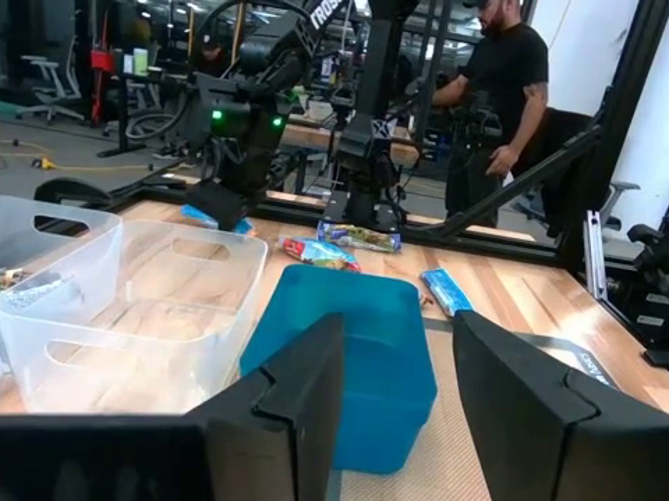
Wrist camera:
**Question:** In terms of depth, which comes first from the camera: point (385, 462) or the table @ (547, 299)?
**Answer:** point (385, 462)

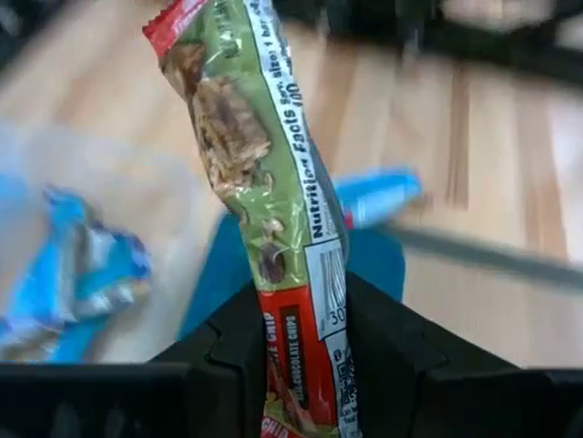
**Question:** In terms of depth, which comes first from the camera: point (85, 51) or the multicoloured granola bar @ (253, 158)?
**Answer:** multicoloured granola bar @ (253, 158)

